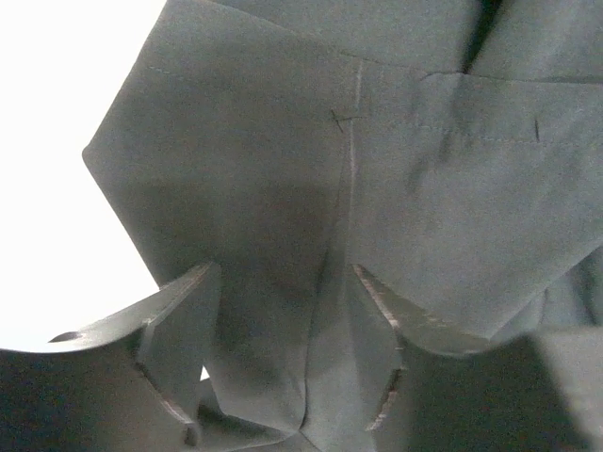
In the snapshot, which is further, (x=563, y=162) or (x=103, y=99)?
(x=563, y=162)

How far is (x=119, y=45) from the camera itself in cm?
11.9

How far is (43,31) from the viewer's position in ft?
0.378

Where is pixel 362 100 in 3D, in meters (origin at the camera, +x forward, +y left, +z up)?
(0.140, -0.026, 0.049)

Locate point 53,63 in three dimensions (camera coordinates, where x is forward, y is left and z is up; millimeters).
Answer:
(119, 79, 54)

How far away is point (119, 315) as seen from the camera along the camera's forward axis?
0.090 m

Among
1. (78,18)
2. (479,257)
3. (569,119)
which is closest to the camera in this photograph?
(78,18)

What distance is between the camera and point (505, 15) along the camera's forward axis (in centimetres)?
13.2

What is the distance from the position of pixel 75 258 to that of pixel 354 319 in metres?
0.114

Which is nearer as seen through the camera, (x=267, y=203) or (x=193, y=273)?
(x=193, y=273)

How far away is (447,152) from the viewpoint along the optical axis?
0.154m

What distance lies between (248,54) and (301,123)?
3.0cm

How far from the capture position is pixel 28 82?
0.121 metres

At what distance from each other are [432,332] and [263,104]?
9.6 centimetres

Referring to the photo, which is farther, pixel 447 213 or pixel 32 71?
pixel 447 213

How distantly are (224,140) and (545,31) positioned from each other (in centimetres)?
12.7

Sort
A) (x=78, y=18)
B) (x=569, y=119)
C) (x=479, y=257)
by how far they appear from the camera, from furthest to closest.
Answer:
1. (x=479, y=257)
2. (x=569, y=119)
3. (x=78, y=18)

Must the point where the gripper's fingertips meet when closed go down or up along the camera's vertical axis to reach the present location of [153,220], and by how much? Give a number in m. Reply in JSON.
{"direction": "up", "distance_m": 0.020}

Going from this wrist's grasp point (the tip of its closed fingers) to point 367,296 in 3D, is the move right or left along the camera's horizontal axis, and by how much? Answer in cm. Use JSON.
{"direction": "right", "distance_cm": 2.6}

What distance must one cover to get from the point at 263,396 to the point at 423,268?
10.1 centimetres

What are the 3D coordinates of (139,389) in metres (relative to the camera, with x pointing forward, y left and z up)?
(0.076, 0.032, -0.033)

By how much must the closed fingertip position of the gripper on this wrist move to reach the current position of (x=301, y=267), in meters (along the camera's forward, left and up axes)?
(0.014, -0.008, 0.000)

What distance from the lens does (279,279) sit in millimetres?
164

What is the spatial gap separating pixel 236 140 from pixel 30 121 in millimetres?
70

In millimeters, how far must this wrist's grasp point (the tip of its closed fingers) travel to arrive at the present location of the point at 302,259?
16

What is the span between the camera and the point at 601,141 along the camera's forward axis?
0.504ft

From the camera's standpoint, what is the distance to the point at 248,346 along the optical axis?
0.172 metres
